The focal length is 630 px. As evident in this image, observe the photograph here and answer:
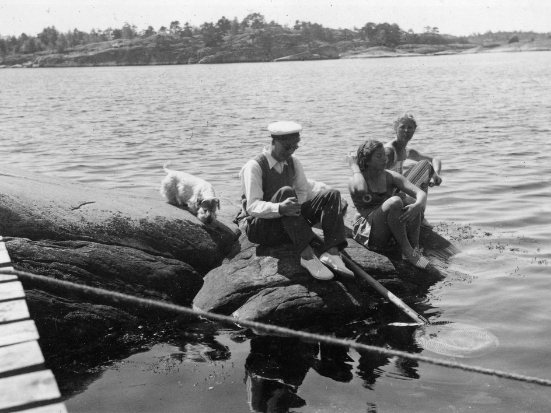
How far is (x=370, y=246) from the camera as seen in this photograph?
7.04 m

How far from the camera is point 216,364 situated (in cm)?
534

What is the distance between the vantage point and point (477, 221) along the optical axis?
31.5ft

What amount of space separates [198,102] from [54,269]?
23896 mm

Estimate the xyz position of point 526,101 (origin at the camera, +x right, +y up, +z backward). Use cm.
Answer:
(1021, 428, -2570)

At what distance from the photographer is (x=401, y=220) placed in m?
6.76

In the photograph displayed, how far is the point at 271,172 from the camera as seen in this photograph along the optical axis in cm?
633

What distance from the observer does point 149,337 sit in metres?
5.89

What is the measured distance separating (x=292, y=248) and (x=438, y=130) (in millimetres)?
14383

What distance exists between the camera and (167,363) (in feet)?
17.6

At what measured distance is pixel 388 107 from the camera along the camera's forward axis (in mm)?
25703

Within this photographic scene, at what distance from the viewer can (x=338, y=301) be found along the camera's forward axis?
614cm

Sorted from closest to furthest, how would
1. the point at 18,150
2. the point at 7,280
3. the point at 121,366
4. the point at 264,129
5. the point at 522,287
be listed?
the point at 7,280 → the point at 121,366 → the point at 522,287 → the point at 18,150 → the point at 264,129

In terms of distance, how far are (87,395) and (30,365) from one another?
149 centimetres

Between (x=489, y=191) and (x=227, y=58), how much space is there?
233ft

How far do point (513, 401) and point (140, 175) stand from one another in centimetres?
991

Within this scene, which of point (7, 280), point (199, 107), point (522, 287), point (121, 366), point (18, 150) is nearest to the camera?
point (7, 280)

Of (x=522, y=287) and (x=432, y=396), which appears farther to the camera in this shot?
(x=522, y=287)

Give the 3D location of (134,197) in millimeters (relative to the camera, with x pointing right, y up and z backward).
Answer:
(-1736, 112, -7666)

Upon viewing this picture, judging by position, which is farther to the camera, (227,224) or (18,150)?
(18,150)

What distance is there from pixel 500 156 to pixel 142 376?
1205cm

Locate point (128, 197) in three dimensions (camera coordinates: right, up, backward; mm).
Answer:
(-1774, 109, -7520)

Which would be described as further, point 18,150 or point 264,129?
point 264,129
